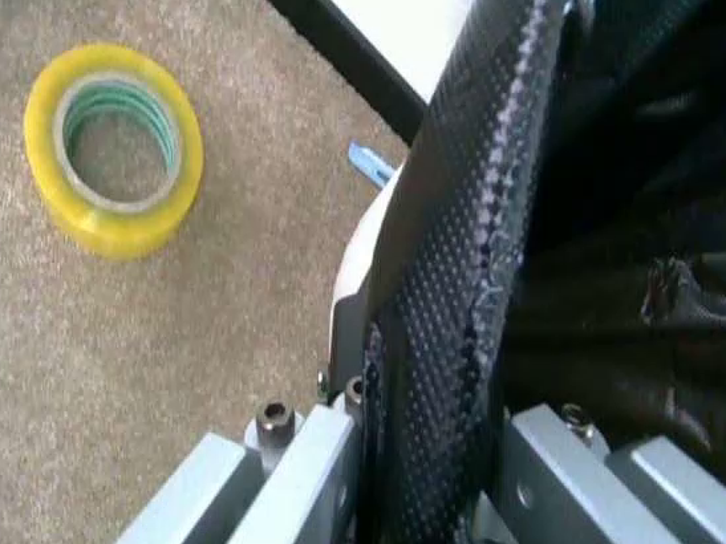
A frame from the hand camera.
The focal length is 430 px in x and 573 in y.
The distance from the surface at (304,15) to the surface at (279,44) is 36 mm.
The distance from the surface at (304,455) to the surface at (708,503) is 68 mm.
The distance from the surface at (465,422) to the surface at (141,11) is 435 mm.
From where the picture was taken, the surface at (708,503) is about 70 mm away.
The distance between the lens and the surface at (141,11) is 394 mm.
In camera coordinates, the surface at (279,44) has a depth of 466 mm.
The depth of the surface at (282,511) is 67 mm.
